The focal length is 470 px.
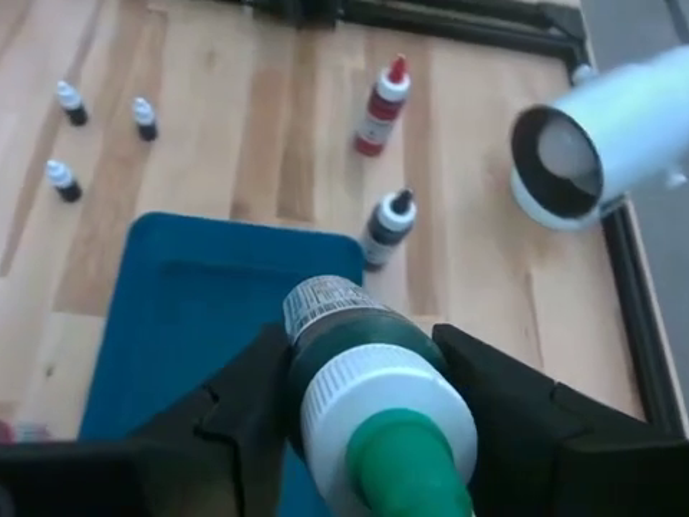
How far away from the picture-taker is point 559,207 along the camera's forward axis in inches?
17.97

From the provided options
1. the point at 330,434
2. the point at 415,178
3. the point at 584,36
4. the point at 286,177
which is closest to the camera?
the point at 330,434

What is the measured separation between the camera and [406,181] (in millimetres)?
508

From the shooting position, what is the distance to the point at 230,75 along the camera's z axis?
1.707 feet

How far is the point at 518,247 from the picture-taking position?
1.639ft

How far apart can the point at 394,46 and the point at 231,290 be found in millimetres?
380

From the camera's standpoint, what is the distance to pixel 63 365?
363 millimetres

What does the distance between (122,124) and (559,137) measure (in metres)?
0.42

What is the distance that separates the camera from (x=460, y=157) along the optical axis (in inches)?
21.12

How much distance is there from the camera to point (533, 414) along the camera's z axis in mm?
66

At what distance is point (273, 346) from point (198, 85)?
1.599 feet

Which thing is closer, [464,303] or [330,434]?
[330,434]

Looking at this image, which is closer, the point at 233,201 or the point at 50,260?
the point at 50,260

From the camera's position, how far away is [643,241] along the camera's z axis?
52.5cm

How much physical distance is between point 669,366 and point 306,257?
0.36m

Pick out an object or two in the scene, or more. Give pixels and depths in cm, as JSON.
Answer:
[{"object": "food coloring bottle", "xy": [352, 352], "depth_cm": 8.2}, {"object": "white cap", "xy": [381, 395], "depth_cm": 7.3}]

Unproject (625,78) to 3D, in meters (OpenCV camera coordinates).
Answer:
(0.236, -0.152, 0.405)

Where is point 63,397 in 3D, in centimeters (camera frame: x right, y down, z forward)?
(-22.3, 11.0, 35.4)
